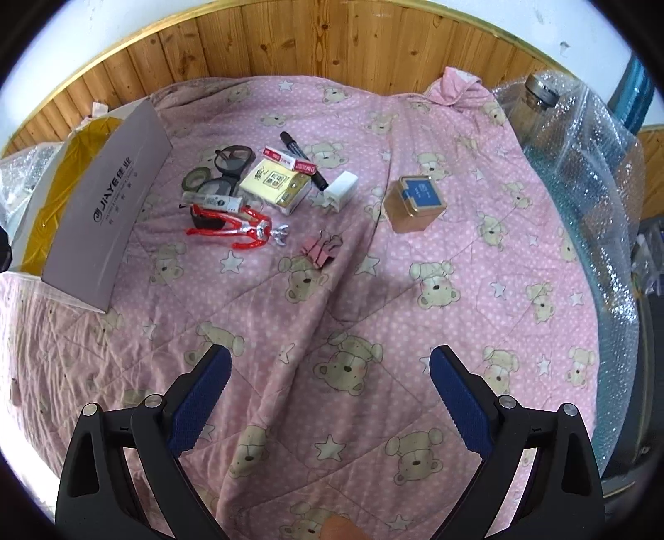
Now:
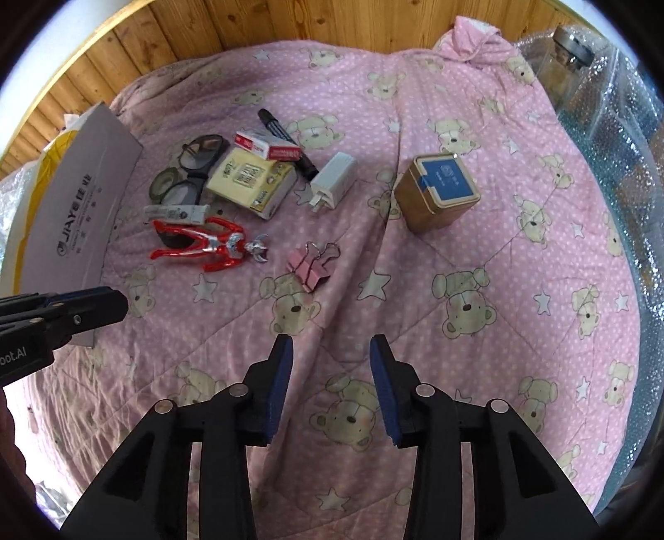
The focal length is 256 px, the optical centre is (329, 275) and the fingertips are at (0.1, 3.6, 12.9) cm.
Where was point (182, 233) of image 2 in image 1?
[217, 217]
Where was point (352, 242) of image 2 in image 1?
[353, 234]
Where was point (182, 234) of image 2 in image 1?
[218, 217]
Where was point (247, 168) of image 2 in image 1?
[274, 174]
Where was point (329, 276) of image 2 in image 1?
[334, 257]
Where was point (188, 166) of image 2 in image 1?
[222, 167]
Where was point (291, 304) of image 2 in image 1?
[303, 277]
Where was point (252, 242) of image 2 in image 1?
[276, 230]
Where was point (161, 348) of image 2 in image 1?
[184, 310]
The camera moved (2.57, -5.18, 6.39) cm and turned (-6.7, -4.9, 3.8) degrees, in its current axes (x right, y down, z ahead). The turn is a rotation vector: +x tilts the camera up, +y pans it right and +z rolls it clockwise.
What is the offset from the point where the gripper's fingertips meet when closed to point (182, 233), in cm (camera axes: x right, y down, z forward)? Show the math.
In image 1: (217, 217)
Lens distortion: too large to triangulate
Depth by eye ~ 21.2 cm
Right of the camera ~ -13.9 cm
Down from the camera ~ -4.0 cm
From the fingertips = (right, down, depth) - fingertips = (-13.9, -4.0, 21.2) - (0.1, 3.6, 12.9) = (-14.0, -7.6, 8.3) cm
Between the fingers? no
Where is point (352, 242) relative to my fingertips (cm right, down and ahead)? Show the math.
In image 1: (353, 234)
Lens distortion: small
Without the rotation = (353, 234) rotated by (6.7, 4.9, -3.8) degrees = (372, 200)
Disparity in y = 200 - 242 = -42 px
Pixels from centre = 200 - 275 = -75 px
Depth = (focal length * move down - pixels from centre * move ahead) / disparity = (256 * (-5.18) - (-75) * 6.39) / (-42) = (-1326.08 - (-479.25)) / (-42) = -846.83 / (-42) = 20.2 cm
Right of the camera = (x - centre x) * depth / focal length = (352 - 329) * 20.2 / 256 = 1.8 cm
Down from the camera = (y - centre y) * depth / focal length = (242 - 275) * 20.2 / 256 = -2.6 cm
From the fingertips = (right, down, depth) - fingertips = (1.8, -2.6, 20.2) - (0.1, 3.6, 12.9) = (1.7, -6.2, 7.3) cm
Between the fingers? no
